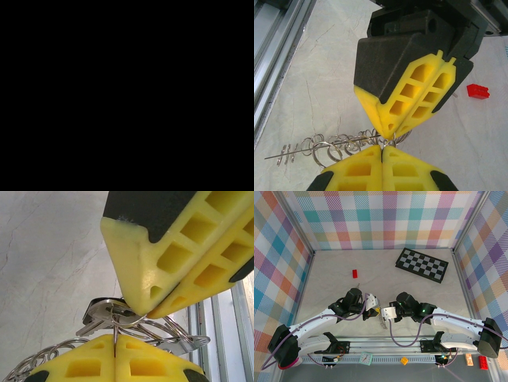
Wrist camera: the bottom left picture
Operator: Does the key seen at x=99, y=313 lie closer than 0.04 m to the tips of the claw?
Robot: yes
